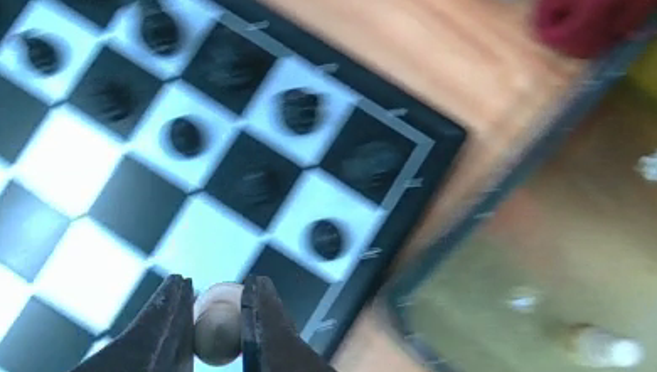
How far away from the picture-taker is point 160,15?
0.901 feet

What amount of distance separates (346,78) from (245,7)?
0.048m

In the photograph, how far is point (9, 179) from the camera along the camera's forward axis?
263 millimetres

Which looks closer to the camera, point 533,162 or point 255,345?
point 255,345

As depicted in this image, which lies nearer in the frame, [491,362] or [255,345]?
[255,345]

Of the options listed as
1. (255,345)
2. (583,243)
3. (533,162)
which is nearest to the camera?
(255,345)

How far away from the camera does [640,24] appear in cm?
27.4

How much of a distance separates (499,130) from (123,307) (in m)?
0.165

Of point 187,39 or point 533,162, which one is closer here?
point 533,162

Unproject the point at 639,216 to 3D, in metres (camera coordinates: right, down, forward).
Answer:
(0.123, 0.012, 0.305)

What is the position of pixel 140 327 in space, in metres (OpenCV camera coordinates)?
(-0.029, 0.021, 0.107)

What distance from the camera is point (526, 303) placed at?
0.295 meters

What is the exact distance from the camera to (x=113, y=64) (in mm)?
272

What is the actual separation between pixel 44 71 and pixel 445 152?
6.15 inches

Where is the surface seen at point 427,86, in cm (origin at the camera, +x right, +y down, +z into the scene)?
(3.9, -4.0, 30.2)

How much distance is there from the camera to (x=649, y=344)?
0.298m

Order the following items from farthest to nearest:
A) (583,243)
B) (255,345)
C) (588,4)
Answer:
(583,243) → (588,4) → (255,345)

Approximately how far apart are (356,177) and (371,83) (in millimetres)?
38

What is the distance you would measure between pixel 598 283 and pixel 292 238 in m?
0.125

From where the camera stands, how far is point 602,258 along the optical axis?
0.301 m

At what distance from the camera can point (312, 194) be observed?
0.275 meters

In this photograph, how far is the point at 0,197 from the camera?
0.859 ft

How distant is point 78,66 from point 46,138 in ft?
0.100
